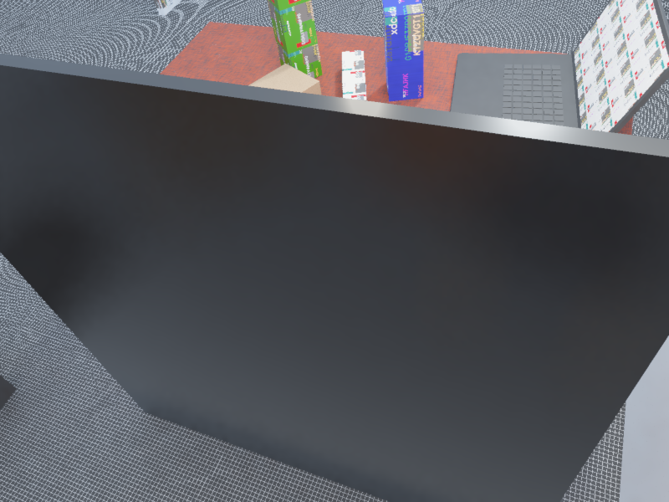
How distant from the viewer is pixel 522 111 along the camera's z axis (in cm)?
107.2

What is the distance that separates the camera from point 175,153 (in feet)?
2.020

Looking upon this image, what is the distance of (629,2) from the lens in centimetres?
99.1

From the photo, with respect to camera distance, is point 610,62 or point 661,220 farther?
point 610,62

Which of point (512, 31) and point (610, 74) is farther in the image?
point (512, 31)

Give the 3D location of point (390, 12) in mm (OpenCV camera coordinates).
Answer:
(105, -442, 1027)

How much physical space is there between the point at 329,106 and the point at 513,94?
0.742 m

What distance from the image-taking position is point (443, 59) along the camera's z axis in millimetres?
1238

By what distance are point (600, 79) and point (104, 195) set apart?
861 millimetres

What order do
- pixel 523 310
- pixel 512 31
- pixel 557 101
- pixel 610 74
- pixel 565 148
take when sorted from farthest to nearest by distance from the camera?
pixel 512 31 → pixel 557 101 → pixel 610 74 → pixel 523 310 → pixel 565 148

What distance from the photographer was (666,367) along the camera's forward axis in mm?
1178

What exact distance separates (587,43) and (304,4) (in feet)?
1.880

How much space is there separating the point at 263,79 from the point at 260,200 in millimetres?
629

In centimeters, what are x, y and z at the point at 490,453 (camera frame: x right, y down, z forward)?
(25.9, 33.7, 92.2)

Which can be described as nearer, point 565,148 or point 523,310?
point 565,148

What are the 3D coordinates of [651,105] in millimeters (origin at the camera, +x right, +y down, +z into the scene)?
(1259, -575, 2198)

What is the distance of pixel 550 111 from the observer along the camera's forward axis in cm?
106.0

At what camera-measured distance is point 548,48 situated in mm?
2536

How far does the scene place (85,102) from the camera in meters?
0.605

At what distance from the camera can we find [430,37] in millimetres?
2714

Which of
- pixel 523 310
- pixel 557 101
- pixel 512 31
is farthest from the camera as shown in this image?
pixel 512 31

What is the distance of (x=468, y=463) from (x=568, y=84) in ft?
2.486

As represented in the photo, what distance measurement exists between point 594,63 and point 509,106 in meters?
0.170
